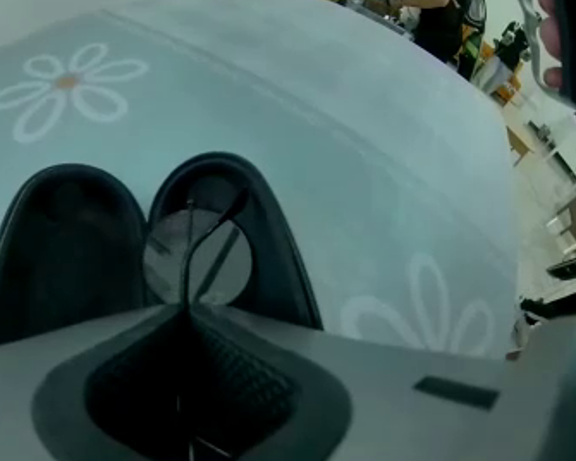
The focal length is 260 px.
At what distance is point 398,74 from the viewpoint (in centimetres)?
34.4

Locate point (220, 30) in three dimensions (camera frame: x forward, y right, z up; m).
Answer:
(0.263, -0.067, 0.253)

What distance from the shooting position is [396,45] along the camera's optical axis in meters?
0.419

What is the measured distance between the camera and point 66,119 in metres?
0.136

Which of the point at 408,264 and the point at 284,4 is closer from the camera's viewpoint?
the point at 408,264

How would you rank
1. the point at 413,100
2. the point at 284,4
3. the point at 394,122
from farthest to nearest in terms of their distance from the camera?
the point at 284,4 → the point at 413,100 → the point at 394,122

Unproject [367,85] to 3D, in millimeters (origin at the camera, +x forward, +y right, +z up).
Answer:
(293, 104, 164)

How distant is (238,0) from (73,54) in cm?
30.5

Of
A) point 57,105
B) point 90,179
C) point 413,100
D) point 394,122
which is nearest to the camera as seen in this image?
point 90,179

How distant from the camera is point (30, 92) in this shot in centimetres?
13.1

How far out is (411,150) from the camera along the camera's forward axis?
0.256m

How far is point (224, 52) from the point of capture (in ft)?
0.781

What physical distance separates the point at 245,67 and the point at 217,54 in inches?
1.48

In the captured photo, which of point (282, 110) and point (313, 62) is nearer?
point (282, 110)

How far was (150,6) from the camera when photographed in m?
0.256

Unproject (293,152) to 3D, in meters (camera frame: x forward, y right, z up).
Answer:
(0.198, 0.006, 0.059)

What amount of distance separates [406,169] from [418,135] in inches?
2.73

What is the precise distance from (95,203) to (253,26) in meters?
0.328

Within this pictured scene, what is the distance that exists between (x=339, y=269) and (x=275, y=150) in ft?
0.310

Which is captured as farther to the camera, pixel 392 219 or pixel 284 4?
pixel 284 4

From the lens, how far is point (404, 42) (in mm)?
452

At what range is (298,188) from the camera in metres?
0.184

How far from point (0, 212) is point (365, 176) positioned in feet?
0.863
